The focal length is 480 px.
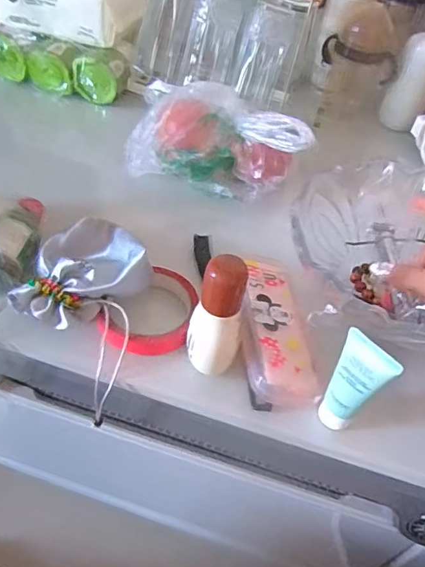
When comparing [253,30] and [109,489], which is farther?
[109,489]

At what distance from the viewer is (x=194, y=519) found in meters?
0.868

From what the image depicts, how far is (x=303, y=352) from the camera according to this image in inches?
16.84

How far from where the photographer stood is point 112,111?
2.416 ft

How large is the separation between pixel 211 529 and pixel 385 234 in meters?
0.637

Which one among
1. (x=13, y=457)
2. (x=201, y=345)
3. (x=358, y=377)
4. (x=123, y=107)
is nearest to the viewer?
(x=358, y=377)

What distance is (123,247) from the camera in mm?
450

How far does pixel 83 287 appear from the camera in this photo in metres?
0.425

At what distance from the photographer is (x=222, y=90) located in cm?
58.3

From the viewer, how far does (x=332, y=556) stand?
771mm

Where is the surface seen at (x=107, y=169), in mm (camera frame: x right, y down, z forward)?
(-169, -183, 772)

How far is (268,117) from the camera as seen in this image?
1.761 ft

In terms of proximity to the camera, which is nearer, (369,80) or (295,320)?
(295,320)

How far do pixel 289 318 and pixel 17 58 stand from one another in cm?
58.1

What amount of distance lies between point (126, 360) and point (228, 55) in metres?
0.460

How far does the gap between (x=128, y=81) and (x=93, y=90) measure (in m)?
0.066

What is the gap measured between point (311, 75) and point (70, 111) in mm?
412

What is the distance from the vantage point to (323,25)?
2.530ft

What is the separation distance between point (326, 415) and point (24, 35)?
2.155 ft

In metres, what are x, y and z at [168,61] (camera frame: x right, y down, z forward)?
(-0.063, -0.318, 0.692)

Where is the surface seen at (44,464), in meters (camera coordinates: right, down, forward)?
(-0.299, 0.321, 0.852)

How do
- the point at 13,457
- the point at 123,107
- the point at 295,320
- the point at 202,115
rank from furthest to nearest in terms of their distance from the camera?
the point at 13,457
the point at 123,107
the point at 202,115
the point at 295,320
